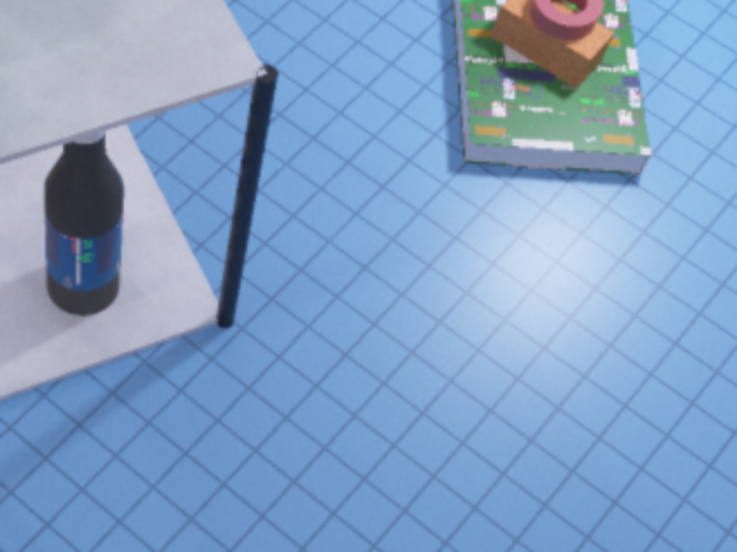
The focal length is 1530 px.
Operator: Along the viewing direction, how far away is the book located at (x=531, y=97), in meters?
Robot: The book located at (x=531, y=97) sits about 1.37 m away.
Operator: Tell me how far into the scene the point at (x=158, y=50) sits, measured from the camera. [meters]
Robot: 0.97 m.
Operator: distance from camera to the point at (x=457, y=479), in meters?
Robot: Depth: 1.20 m.
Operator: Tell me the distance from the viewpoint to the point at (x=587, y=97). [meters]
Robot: The depth is 1.38 m.
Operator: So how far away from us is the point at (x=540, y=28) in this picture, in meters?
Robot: I'd estimate 1.35 m.
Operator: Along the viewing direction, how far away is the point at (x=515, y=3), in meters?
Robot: It's 1.37 m away.
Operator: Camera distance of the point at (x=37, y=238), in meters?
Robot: Somewhere near 1.24 m.
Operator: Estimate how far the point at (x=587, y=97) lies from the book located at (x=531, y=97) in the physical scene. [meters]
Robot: Best guess: 0.05 m.
